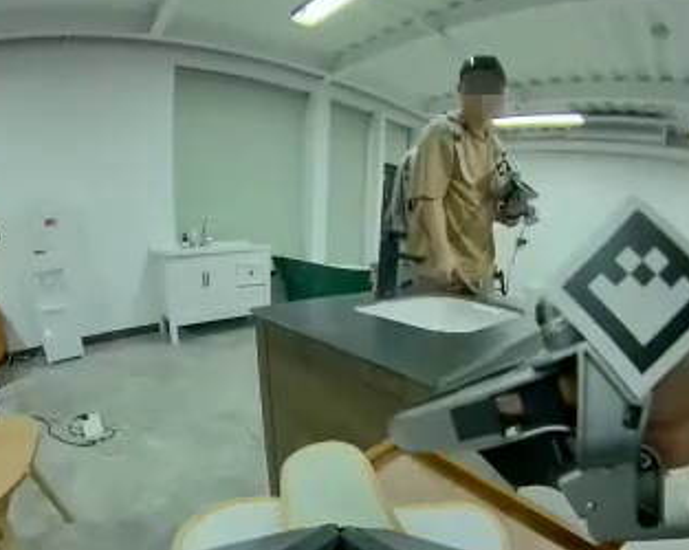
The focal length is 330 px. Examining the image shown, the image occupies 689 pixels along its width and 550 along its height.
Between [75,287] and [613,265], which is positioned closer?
[613,265]

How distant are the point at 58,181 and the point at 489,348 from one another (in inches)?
125.31

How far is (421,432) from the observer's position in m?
0.18

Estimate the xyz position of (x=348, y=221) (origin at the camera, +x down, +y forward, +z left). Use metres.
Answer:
(-0.707, 4.474, -0.058)

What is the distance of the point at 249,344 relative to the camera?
8.673 feet

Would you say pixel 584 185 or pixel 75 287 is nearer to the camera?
pixel 75 287

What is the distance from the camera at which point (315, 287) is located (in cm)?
331.2

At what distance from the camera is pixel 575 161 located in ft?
14.82

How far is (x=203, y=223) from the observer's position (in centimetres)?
310.5

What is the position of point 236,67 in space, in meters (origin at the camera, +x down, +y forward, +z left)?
(-2.119, 3.180, 1.026)

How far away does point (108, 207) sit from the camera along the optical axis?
2535mm

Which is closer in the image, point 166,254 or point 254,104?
point 166,254

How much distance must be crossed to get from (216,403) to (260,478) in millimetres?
681

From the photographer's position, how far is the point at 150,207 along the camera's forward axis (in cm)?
277.6

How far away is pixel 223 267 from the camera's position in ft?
9.33

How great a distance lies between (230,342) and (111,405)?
120.5 cm

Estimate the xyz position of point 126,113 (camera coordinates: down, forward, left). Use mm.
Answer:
(-1477, 2562, 1795)

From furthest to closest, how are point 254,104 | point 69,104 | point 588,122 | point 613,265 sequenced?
1. point 588,122
2. point 254,104
3. point 69,104
4. point 613,265

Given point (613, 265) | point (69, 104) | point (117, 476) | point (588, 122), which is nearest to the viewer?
point (613, 265)

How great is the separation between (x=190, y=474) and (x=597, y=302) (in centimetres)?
143.6

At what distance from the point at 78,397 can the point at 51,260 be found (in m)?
1.14

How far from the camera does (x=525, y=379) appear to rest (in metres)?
0.15

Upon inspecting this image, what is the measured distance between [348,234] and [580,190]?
3.48 metres
